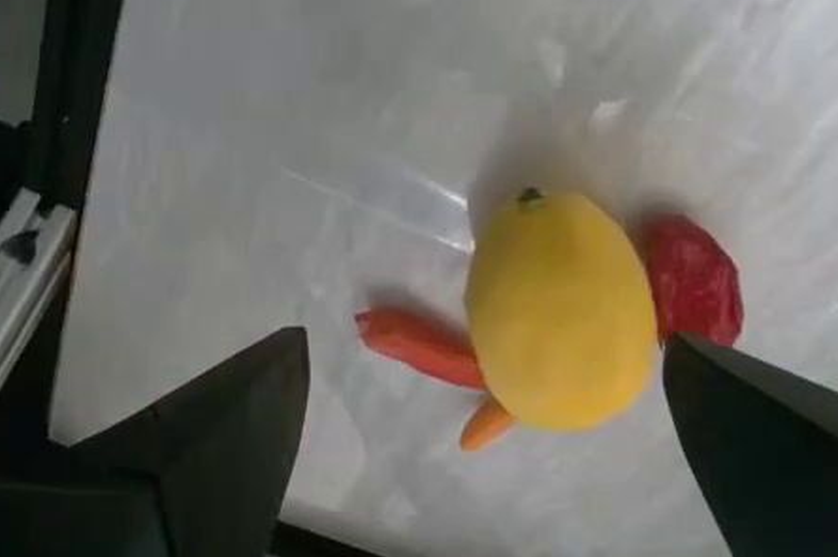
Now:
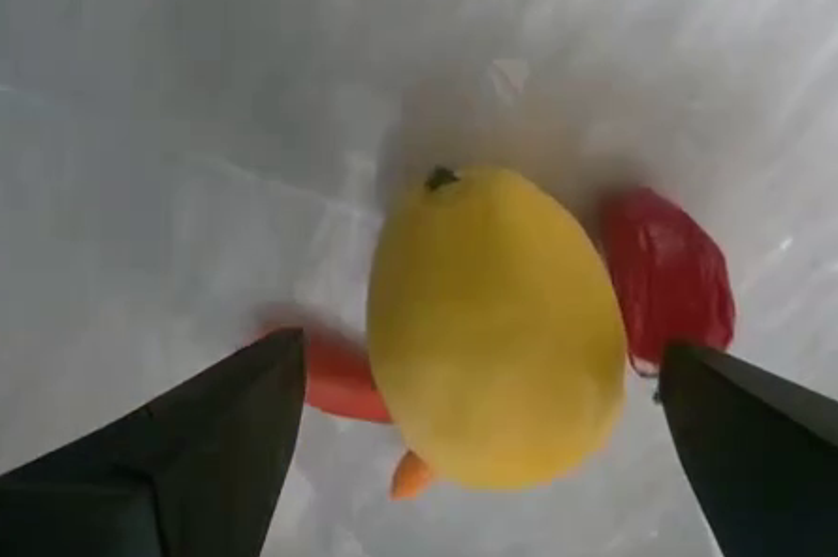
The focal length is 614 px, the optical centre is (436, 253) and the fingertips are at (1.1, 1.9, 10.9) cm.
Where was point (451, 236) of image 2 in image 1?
[533, 238]
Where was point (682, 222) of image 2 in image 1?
[707, 242]
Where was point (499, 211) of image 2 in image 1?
[571, 223]
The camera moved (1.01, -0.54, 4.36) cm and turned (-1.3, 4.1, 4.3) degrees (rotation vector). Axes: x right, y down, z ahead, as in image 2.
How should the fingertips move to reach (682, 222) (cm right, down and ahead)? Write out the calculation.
Same point in image 1: (707, 242)
Lens distortion: small
Corrected for the turn = (707, 242) rotated by (1.3, -4.1, -4.3) degrees = (654, 210)
Parallax in x = 654 - 682 = -28 px
Pixels from centre = 654 - 436 = 218 px
Depth = (focal length * move right - pixels from centre * move ahead) / parallax = (614 * 1.01 - 218 * 4.36) / (-28) = (620.14 - 950.48) / (-28) = -330.34 / (-28) = 11.8 cm
Right of the camera = (x - centre x) * depth / focal length = (682 - 436) * 11.8 / 614 = 4.7 cm
Down from the camera = (y - centre y) * depth / focal length = (222 - 253) * 11.8 / 614 = -0.6 cm
From the fingertips = (right, down, depth) - fingertips = (4.7, -0.6, 11.8) - (1.1, 1.9, 10.9) = (3.6, -2.5, 0.9) cm
Between the fingers? no
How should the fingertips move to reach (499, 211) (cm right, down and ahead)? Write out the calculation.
Same point in image 1: (571, 223)
Lens distortion: small
Corrected for the turn = (571, 223) rotated by (1.3, -4.1, -4.3) degrees = (523, 201)
Parallax in x = 523 - 499 = 24 px
Pixels from centre = 523 - 436 = 87 px
Depth = (focal length * move right - pixels from centre * move ahead) / parallax = (614 * 1.01 - 87 * 4.36) / 24 = (620.14 - 379.32) / 24 = 240.82 / 24 = 10.0 cm
Right of the camera = (x - centre x) * depth / focal length = (499 - 436) * 10.0 / 614 = 1.0 cm
Down from the camera = (y - centre y) * depth / focal length = (211 - 253) * 10.0 / 614 = -0.7 cm
From the fingertips = (right, down, depth) - fingertips = (1.0, -0.7, 10.0) - (1.1, 1.9, 10.9) = (-0.1, -2.6, -0.9) cm
Between the fingers? no
